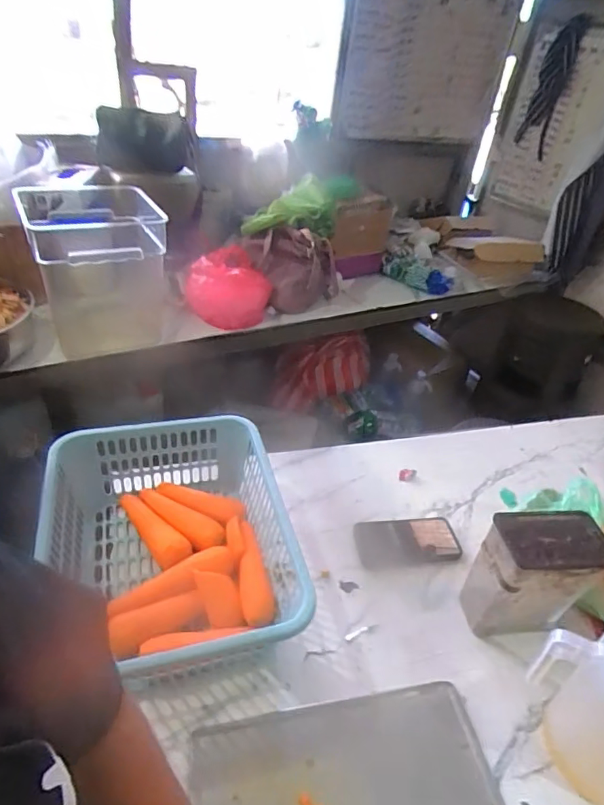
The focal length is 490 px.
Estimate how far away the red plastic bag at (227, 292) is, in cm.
139.1
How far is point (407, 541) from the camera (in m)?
0.810
